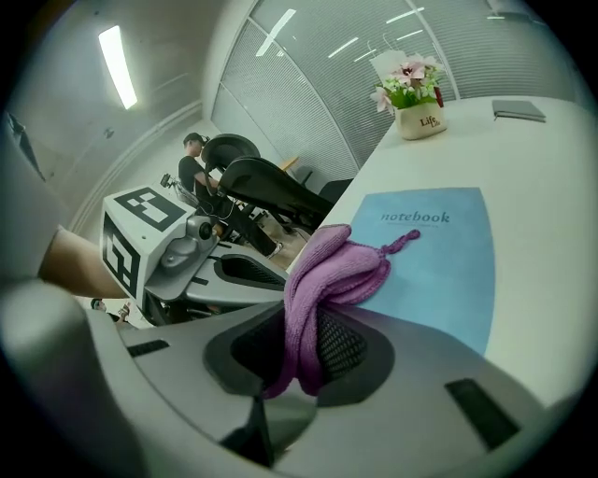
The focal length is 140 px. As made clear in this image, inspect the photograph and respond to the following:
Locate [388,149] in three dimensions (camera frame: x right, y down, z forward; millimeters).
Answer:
(219, -211, 290)

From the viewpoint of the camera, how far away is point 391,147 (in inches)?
11.36

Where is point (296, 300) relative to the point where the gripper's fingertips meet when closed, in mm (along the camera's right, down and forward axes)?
(4, -7, -14)

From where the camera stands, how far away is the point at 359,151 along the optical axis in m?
1.328

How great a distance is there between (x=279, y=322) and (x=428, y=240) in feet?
0.454

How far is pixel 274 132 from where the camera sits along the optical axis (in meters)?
1.733

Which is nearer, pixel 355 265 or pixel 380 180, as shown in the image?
pixel 355 265

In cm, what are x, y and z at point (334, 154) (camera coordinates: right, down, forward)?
(40.8, -94.5, 152.7)

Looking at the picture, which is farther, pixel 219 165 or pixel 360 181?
pixel 219 165

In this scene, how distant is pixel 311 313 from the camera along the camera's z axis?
0.089 metres

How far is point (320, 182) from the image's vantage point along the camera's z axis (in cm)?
201.8

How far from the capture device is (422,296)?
7.7 cm

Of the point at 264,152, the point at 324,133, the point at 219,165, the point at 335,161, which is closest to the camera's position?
the point at 219,165

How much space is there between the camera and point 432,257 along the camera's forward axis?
0.089 m

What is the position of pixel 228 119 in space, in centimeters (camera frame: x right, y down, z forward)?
(-129.5, -207.0, 196.2)

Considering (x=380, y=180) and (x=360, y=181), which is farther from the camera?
(x=360, y=181)

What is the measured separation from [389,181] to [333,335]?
0.235 metres

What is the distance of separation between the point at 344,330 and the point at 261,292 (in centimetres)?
8.0

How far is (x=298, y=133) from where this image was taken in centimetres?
155.0

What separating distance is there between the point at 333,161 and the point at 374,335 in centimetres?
186.4

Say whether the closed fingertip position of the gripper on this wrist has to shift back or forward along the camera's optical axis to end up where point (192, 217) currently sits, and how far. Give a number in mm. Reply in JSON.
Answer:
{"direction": "forward", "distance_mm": 21}

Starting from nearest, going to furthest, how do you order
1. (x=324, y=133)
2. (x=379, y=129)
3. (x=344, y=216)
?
(x=344, y=216)
(x=379, y=129)
(x=324, y=133)

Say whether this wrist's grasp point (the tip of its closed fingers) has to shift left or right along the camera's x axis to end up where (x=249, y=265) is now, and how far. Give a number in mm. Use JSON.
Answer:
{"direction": "left", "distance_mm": 51}

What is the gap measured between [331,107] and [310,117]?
0.276 m

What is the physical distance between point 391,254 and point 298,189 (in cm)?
32.6

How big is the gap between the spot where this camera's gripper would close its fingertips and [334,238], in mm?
61

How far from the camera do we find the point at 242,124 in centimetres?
190.7
